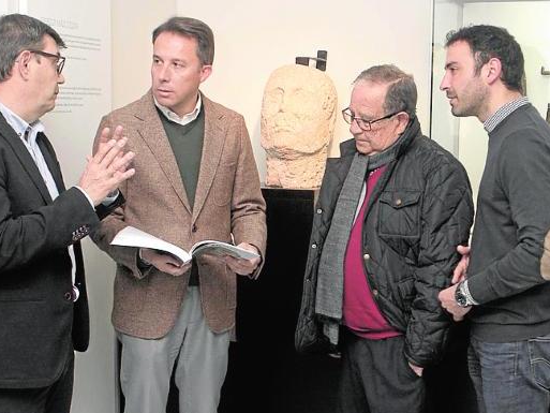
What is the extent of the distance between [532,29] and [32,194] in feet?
7.06

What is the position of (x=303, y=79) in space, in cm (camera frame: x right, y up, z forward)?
(12, 55, 359)

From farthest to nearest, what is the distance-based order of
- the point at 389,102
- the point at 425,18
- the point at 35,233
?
the point at 425,18 > the point at 389,102 > the point at 35,233

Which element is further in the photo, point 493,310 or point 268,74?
point 268,74

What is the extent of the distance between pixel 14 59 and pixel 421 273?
4.34ft

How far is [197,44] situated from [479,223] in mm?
1091

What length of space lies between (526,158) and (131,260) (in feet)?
4.08

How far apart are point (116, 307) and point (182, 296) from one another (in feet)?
0.80

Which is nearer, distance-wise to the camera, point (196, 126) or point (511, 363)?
point (511, 363)

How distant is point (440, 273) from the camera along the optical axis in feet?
8.15

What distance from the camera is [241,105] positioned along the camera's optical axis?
4.31 metres

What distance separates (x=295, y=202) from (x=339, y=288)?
0.96 metres

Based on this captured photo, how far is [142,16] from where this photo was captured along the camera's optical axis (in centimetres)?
404

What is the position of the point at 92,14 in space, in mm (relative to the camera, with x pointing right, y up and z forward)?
(-751, 791, 3402)

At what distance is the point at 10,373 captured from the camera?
2.19 meters

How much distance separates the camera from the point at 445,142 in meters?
3.58

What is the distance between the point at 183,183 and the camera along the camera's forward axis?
2.76m

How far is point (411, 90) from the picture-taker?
261 centimetres

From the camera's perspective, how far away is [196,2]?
435 centimetres

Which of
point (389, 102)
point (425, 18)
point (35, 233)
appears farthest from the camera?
point (425, 18)

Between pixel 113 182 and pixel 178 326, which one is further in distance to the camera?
pixel 178 326

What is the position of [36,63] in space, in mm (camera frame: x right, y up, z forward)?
(-662, 397, 2293)

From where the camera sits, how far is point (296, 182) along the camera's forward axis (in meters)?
3.63
